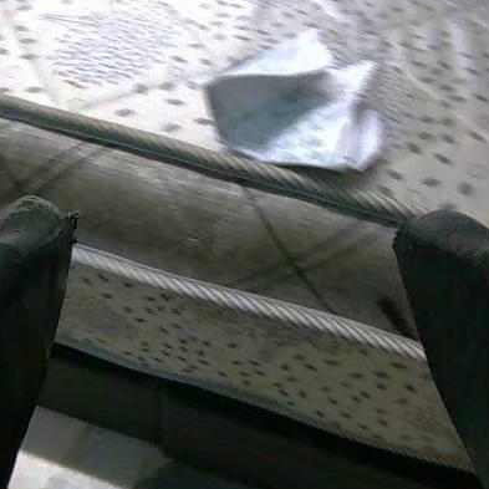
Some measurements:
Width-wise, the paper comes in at 7.7 centimeters.
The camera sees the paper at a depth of 24.7 centimeters.
